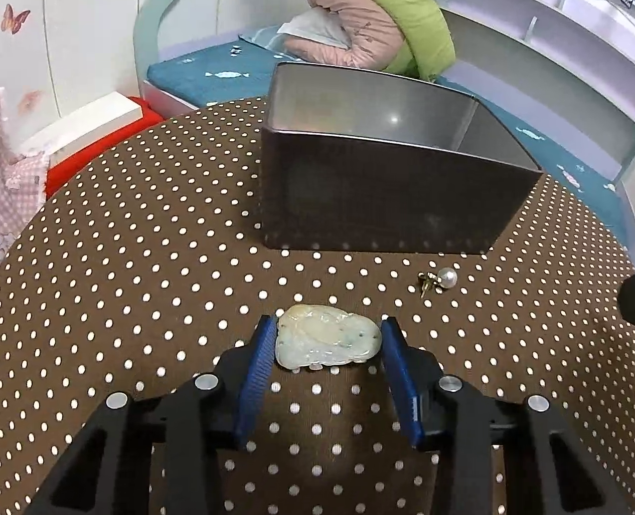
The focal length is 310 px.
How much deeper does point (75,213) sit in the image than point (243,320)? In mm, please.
22
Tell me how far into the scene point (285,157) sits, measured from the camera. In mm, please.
114
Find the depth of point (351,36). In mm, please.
959
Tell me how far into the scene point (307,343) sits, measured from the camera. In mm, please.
121
